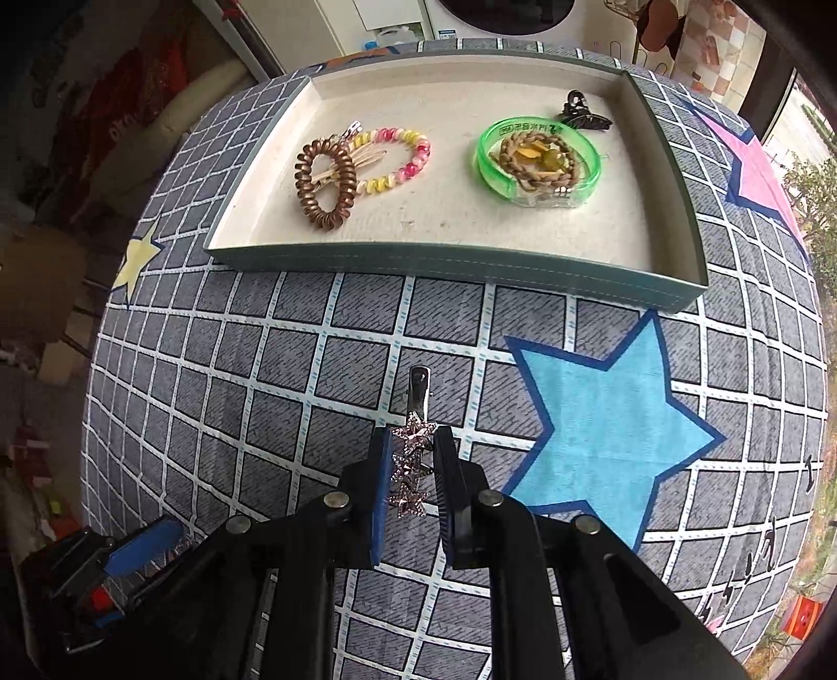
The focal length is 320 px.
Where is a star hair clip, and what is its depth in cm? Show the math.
Position in the image: (417, 433)
Edges: (405, 515), (421, 366)
Span in pixels = sqrt((421 - 405)**2 + (515 - 366)**2) = 150 px
Real span ~ 6.2 cm
Distance from the camera = focal length * real span / span in pixels = 320 * 6.2 / 150 = 13.2 cm
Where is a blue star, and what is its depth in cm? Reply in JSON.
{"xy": [617, 433], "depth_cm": 12.8}
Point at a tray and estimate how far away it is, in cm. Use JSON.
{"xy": [632, 244], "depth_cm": 14.1}
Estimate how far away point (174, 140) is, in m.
0.638
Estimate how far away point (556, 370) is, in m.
0.142
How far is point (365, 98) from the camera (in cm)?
22.0
